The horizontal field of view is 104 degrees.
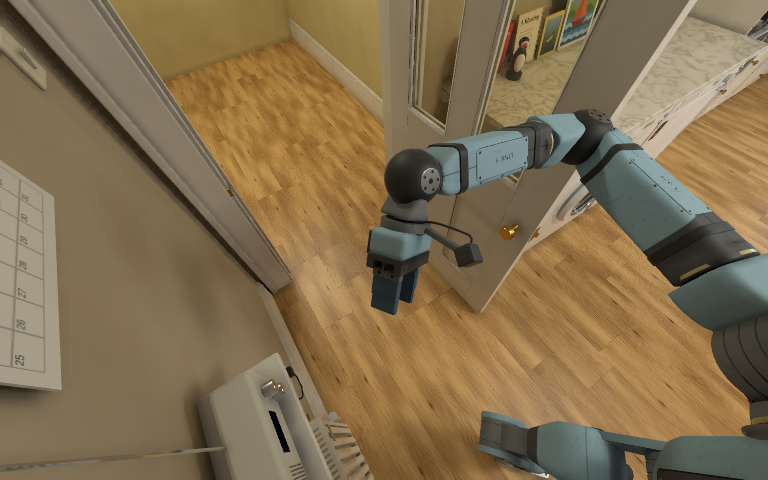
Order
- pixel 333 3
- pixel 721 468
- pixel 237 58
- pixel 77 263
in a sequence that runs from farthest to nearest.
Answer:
pixel 237 58 → pixel 333 3 → pixel 77 263 → pixel 721 468

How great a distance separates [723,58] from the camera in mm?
1394

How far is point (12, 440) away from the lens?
0.247 metres

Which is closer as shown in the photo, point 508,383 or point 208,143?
point 508,383

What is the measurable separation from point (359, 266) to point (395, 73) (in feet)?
3.625

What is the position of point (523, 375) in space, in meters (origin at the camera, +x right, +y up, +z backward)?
(0.702, -0.682, -1.518)

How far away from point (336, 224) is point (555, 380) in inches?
60.54

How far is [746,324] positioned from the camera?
0.379m

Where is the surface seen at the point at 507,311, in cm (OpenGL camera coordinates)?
(69.4, -40.2, -169.7)

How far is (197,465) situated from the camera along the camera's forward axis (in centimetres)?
43.8

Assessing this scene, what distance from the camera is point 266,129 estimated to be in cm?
266.3

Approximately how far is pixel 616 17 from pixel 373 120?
2284 millimetres

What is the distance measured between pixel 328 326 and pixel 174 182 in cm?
104.0

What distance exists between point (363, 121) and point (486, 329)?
78.15 inches

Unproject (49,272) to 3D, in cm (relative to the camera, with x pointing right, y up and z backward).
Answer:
(-38.2, -3.7, -34.5)

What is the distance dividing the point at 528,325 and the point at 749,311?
1376mm

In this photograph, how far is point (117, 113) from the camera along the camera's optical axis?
0.794 metres

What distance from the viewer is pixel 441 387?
1.505 metres

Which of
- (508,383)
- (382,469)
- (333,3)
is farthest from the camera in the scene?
(333,3)

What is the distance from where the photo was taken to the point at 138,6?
2.700 metres

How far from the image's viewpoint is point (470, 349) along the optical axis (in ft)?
5.237

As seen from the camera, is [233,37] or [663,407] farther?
[233,37]
